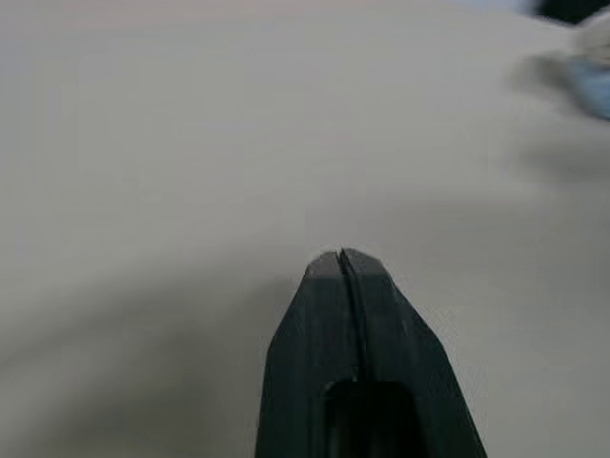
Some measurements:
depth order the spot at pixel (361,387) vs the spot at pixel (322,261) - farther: The spot at pixel (322,261).
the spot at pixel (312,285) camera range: 73 millimeters.
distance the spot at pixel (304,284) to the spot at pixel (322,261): 9 millimeters.
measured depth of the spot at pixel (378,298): 69 millimeters.
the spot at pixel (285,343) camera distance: 66 millimeters.
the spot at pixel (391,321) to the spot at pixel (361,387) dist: 13 millimeters.
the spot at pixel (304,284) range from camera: 76 millimeters.
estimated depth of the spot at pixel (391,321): 66 millimeters.
